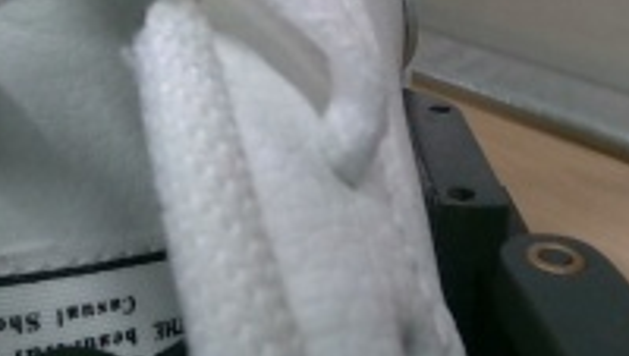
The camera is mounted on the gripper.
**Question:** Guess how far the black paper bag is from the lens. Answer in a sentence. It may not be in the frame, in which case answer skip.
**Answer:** skip

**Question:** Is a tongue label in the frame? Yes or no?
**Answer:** Yes

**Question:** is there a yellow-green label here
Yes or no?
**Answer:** No

